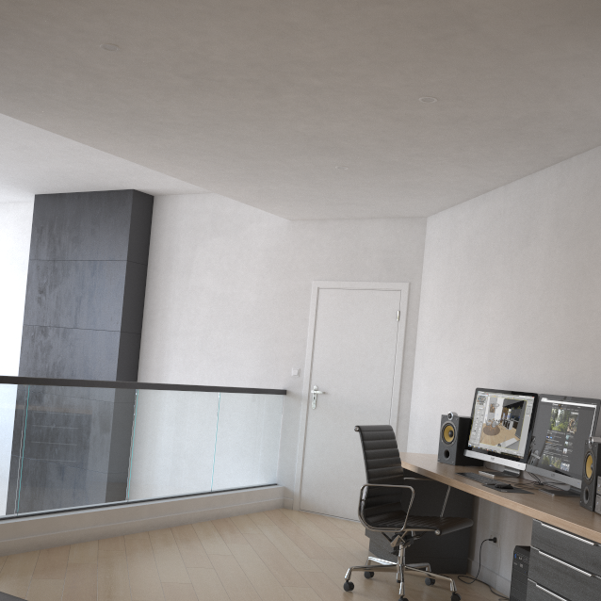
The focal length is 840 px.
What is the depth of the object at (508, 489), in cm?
455.1
